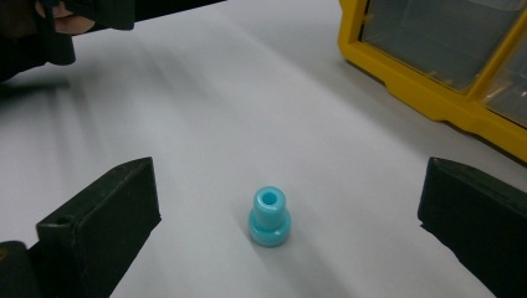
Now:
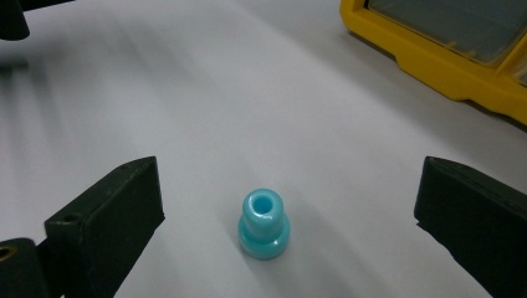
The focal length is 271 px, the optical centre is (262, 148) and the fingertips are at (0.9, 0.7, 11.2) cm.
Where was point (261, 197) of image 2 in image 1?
[267, 192]
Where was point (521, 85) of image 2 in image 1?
[487, 109]
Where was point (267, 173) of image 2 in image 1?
[272, 177]
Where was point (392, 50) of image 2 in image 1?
[382, 77]
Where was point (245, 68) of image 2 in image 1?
[254, 90]
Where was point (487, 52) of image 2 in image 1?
[461, 81]
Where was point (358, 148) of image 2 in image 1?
[351, 159]
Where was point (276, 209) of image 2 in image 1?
[280, 202]
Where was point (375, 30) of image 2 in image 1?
[368, 60]
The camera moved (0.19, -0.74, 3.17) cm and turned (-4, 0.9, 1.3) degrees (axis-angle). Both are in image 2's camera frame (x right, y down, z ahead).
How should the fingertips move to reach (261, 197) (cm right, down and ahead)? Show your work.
In image 1: (267, 192)
Lens distortion: small
With the camera's turn undone = (267, 192) rotated by (4, -0.9, -1.3) degrees = (263, 173)
Shift in y = 173 − 197 = -24 px
Pixels from centre = 173 − 148 = 25 px
Depth = (focal length × move down − pixels from centre × move ahead) / shift = (271 × (-0.74) − 25 × 3.17) / (-24) = (-200.54 − 79.25) / (-24) = -279.79 / (-24) = 11.7 cm
Right of the camera = (x − centre x) × depth / focal length = (261 − 262) × 11.7 / 271 = 0.0 cm
Down from the camera = (y − centre y) × depth / focal length = (197 − 148) × 11.7 / 271 = 2.1 cm
Offset = (right, down, depth) − fingertips = (0.0, 2.1, 11.7) − (0.9, 0.7, 11.2) = (-0.9, 1.4, 0.5) cm
If I closed now, would that point be between the fingertips? maybe
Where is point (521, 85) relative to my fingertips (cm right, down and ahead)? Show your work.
In image 1: (487, 109)
Lens distortion: small
With the camera's turn undone = (487, 109) rotated by (4, -0.9, -1.3) degrees = (482, 85)
Shift in x = 482 − 521 = -39 px
Pixels from centre = 482 − 262 = 220 px
Depth = (focal length × move right − pixels from centre × move ahead) / shift = (271 × 0.19 − 220 × 3.17) / (-39) = (51.49 − 697.4) / (-39) = -645.91 / (-39) = 16.6 cm
Right of the camera ≈ 16.0 cm
Down from the camera ≈ -4.0 cm
Offset = (right, down, depth) − fingertips = (16.0, -4.0, 16.6) − (0.9, 0.7, 11.2) = (15.1, -4.7, 5.4) cm
If I closed now, would that point be between the fingertips? no
